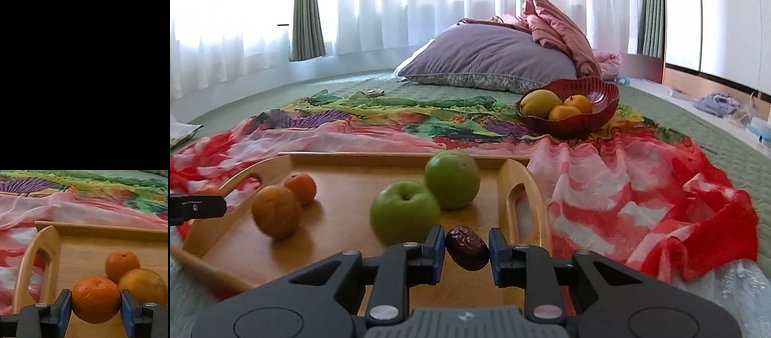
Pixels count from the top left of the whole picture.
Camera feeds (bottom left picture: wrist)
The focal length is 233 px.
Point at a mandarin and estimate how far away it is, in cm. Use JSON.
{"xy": [95, 299], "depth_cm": 13.5}
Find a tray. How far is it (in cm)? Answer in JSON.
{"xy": [49, 237], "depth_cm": 30.3}
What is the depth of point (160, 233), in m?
0.357
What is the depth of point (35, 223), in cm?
33.6
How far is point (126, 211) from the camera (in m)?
0.468
